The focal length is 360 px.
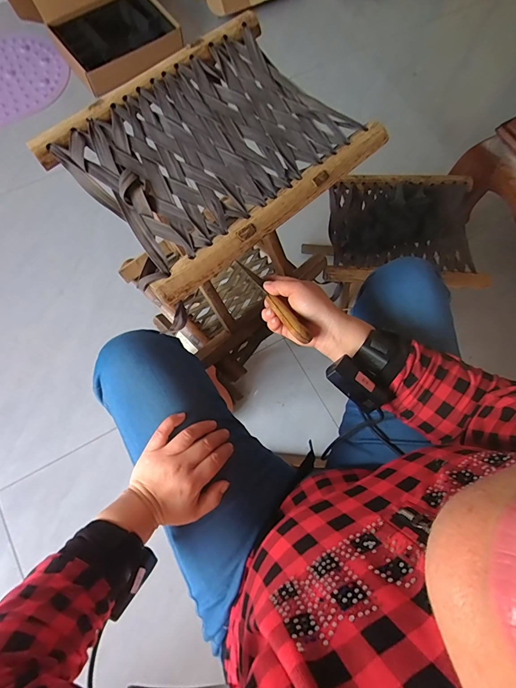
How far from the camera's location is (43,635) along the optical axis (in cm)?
26.2

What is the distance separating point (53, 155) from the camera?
37.9 cm

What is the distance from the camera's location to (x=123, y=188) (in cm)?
37.8

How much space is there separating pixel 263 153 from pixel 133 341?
27.1cm

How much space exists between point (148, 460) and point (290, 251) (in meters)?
0.782

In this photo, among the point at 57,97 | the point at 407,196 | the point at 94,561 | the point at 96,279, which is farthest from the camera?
the point at 57,97

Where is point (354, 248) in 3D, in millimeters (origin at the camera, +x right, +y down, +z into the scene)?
(187, -185, 694)

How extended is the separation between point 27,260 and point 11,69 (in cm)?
80.8

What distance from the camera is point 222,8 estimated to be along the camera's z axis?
1380 millimetres

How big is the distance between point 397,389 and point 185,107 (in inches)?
15.86

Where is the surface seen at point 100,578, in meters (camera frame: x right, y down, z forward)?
(-0.142, 0.211, 0.322)

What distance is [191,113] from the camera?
0.405m

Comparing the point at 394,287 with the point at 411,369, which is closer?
the point at 411,369

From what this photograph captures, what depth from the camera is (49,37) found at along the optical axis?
1.254 metres

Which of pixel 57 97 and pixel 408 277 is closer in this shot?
pixel 408 277

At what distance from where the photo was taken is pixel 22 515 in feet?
2.744

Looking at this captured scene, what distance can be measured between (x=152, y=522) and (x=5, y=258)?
3.339ft

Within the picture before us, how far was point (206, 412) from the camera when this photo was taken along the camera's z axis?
454mm

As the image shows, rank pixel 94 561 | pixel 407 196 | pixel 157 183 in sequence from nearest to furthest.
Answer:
pixel 94 561 < pixel 157 183 < pixel 407 196

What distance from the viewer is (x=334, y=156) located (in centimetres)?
38.3

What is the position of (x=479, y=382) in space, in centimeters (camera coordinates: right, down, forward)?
(24.1, 4.2, 38.8)

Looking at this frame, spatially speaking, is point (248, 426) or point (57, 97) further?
point (57, 97)

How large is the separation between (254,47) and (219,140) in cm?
14.5
